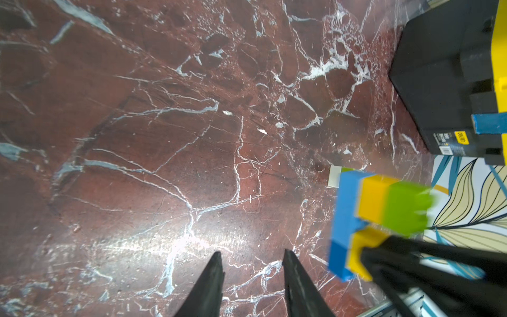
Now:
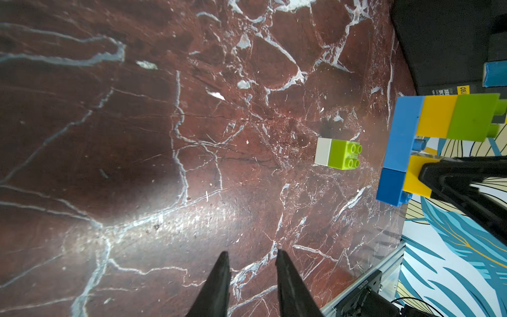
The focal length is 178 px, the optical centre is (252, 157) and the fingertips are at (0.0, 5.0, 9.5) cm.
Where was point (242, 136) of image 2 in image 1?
[275, 159]
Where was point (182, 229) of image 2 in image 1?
[233, 219]
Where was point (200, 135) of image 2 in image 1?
[250, 156]
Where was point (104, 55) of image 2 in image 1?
[208, 108]
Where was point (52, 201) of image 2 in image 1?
[171, 186]
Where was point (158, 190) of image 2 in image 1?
[222, 189]
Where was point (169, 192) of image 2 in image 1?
[229, 191]
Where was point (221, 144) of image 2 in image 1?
[262, 163]
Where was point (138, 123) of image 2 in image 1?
[218, 146]
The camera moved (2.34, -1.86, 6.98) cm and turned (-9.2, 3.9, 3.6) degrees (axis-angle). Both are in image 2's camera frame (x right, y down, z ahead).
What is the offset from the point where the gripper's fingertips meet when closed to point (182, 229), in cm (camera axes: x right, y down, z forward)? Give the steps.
Match in image 1: (233, 219)
Lens distortion: small
Without the rotation = (233, 219) rotated by (9.2, -3.9, -3.6) degrees = (225, 190)
Disparity in x = 225 − 182 = 43 px
Pixels from centre = 225 − 252 = -27 px
Depth = (focal length × move right − pixels from centre × move ahead) ÷ disparity = (178 × 2.34 − (-27) × 6.98) ÷ 43 = (416.52 − (-188.46)) ÷ 43 = 604.98 ÷ 43 = 14.1 cm
Right of the camera ≈ -5.6 cm
Down from the camera ≈ 5.3 cm
From the fingertips = (right, down, depth) − fingertips = (-5.6, 5.3, 14.1) − (0.0, 5.0, 9.5) = (-5.6, 0.3, 4.6) cm
Between the fingers? no
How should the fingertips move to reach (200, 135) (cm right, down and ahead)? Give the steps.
Match in image 1: (250, 156)
Lens distortion: small
Without the rotation = (250, 156) rotated by (9.2, -3.9, -3.6) degrees = (237, 128)
Disparity in x = 237 − 200 = 37 px
Pixels from centre = 237 − 252 = -15 px
Depth = (focal length × move right − pixels from centre × move ahead) ÷ disparity = (178 × 2.34 − (-15) × 6.98) ÷ 37 = (416.52 − (-104.7)) ÷ 37 = 521.22 ÷ 37 = 14.1 cm
Right of the camera = (x − centre x) × depth ÷ focal length = (200 − 252) × 14.1 ÷ 178 = -4.1 cm
Down from the camera = (y − centre y) × depth ÷ focal length = (135 − 157) × 14.1 ÷ 178 = -1.7 cm
From the fingertips = (right, down, depth) − fingertips = (-4.1, -1.7, 14.1) − (0.0, 5.0, 9.5) = (-4.1, -6.7, 4.6) cm
Between the fingers? no
